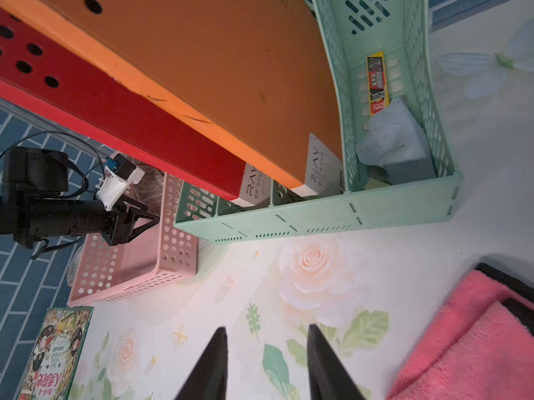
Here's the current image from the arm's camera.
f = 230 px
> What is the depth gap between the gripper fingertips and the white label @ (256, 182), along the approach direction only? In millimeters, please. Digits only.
206
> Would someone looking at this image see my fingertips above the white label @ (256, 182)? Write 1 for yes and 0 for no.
0
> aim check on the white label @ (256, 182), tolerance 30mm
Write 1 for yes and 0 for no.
1
